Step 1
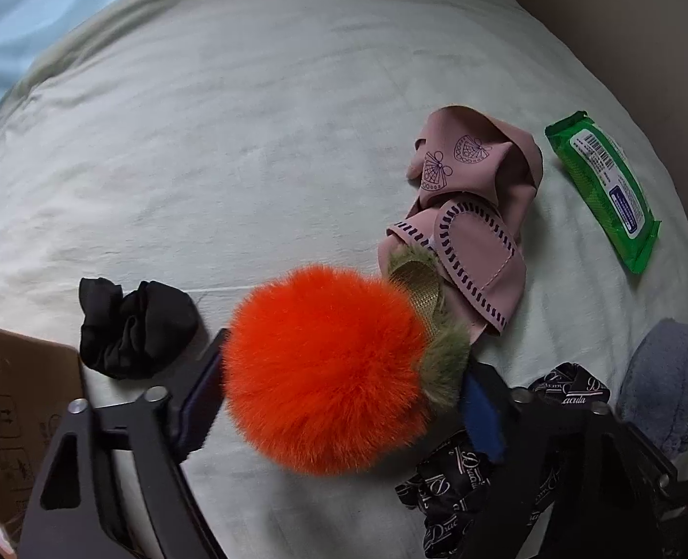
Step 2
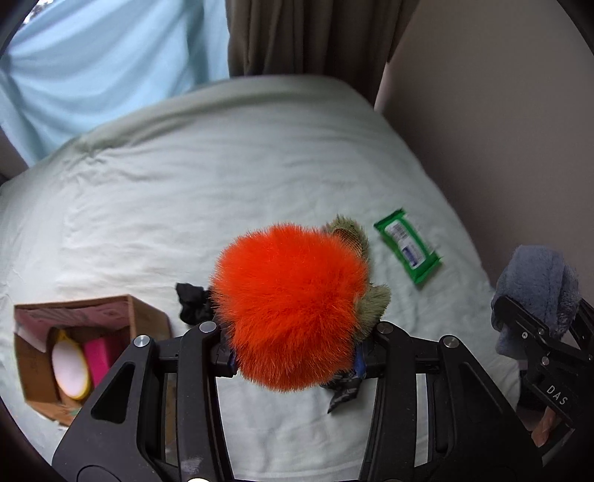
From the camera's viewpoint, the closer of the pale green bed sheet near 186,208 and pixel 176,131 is the pale green bed sheet near 186,208.
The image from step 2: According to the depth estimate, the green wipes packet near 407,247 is 0.309 m from the camera.
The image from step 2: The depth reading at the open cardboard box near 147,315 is 0.205 m.
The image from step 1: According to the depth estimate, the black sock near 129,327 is 0.116 m from the camera.
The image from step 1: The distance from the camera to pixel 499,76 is 0.185 m.
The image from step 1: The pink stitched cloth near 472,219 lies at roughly 0.120 m from the camera.
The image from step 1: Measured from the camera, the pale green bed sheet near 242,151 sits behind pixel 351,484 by 0.046 m.
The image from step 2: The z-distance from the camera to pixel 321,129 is 0.477 m.
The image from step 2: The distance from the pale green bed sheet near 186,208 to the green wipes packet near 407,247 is 0.357 m.
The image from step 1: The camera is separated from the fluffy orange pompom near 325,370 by 0.077 m.
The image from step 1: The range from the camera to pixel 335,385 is 0.076 m.
